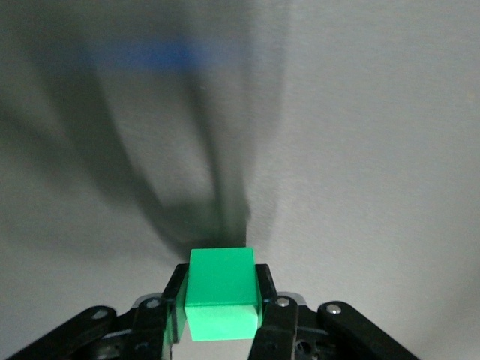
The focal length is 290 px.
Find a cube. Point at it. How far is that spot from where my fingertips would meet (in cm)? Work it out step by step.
Where the fingertips would meet: at (224, 293), depth ≈ 16.4 cm
Cube: at (220, 292), depth ≈ 13.7 cm
Forward = object depth - fingertip depth = 13.7 - 16.4 = -2.7 cm
Right of the fingertips ≈ 0.0 cm
Down from the fingertips ≈ -1.1 cm
Straight-line distance = √(forward² + right² + down²) = √((-2.7)² + 0.0² + (-1.1)²) = 2.9 cm
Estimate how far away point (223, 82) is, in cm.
11.2
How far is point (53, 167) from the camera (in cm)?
12.4
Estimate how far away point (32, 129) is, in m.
0.114
